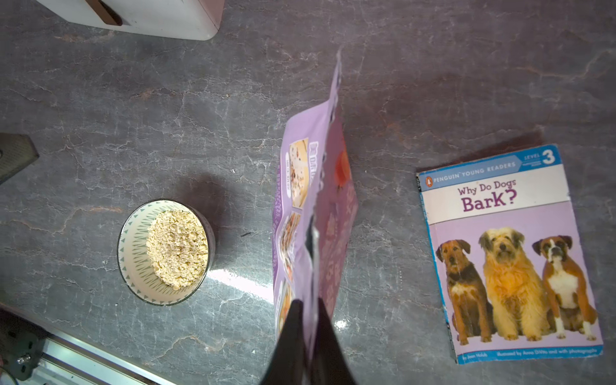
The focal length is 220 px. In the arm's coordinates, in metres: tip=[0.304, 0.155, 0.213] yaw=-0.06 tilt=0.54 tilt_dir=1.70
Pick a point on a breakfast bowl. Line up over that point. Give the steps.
Breakfast bowl: at (142, 279)
Where the gripper would land: (321, 239)
Gap right in the image ≈ -0.220 m
Gap up in the image ≈ -0.044 m
Image right, in the arm's axes = (cos(yaw), sin(yaw)) = (cos(-0.06), sin(-0.06)) = (0.998, -0.060)
Image up, in the arm's axes = (-sin(yaw), cos(yaw)) = (0.060, 0.998)
Move = gap right · image right + gap up · image up = -0.220 · (0.998, -0.060) + (-0.044) · (0.060, 0.998) = (-0.222, -0.031) m
Goal = tip + move = (0.304, 0.155) + (-0.222, -0.031) = (0.082, 0.124) m
Length of the move = √((-0.222)² + (-0.031)²) = 0.224 m
Already lined up (within 0.02 m)? 0.224 ≥ 0.02, so no
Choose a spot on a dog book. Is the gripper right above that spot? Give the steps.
Dog book: at (516, 292)
Where the gripper would land: (321, 239)
Gap right in the image ≈ 0.235 m
Gap up in the image ≈ -0.052 m
Image right, in the arm's axes = (cos(yaw), sin(yaw)) = (cos(-0.06), sin(-0.06)) = (0.998, -0.060)
Image up, in the arm's axes = (-sin(yaw), cos(yaw)) = (0.060, 0.998)
Move = gap right · image right + gap up · image up = 0.235 · (0.998, -0.060) + (-0.052) · (0.060, 0.998) = (0.231, -0.066) m
Goal = tip + move = (0.304, 0.155) + (0.231, -0.066) = (0.535, 0.089) m
Length of the move = √(0.231² + (-0.066)²) = 0.240 m
Lined up (within 0.02 m)? 0.240 ≥ 0.02, so no
